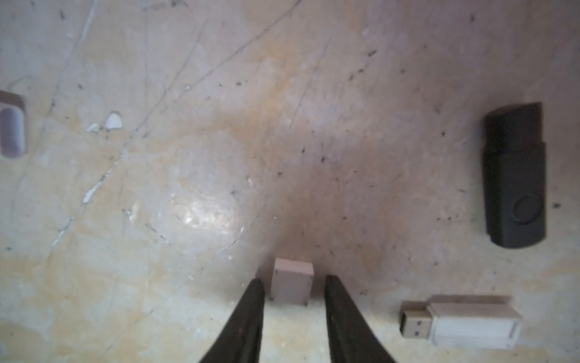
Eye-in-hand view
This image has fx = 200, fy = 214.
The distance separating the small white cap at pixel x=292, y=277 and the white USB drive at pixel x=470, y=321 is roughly 88 millimetres.
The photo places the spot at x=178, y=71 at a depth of 77 millimetres.
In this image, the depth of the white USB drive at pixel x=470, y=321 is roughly 96 millimetres.
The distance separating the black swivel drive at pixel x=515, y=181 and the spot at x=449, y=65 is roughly 50 millimetres.
